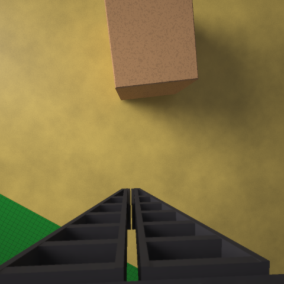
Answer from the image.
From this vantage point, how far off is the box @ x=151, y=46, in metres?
Roughly 0.138 m from the viewpoint.

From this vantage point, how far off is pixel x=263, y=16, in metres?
Roughly 0.215 m from the viewpoint.

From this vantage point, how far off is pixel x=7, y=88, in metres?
Roughly 0.207 m from the viewpoint.

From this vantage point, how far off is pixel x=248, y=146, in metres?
Roughly 0.230 m from the viewpoint.

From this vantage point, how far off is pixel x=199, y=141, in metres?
Roughly 0.226 m from the viewpoint.

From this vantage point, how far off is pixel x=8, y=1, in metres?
Roughly 0.198 m from the viewpoint.

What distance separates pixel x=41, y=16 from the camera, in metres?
Its depth is about 0.202 m.

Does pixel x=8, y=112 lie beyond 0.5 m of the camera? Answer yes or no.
no

